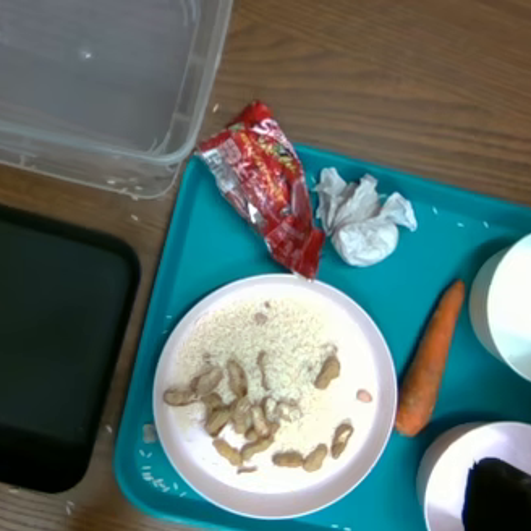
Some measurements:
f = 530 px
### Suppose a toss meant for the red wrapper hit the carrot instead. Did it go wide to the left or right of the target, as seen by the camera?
Right.

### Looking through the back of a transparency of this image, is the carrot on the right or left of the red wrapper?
Left.

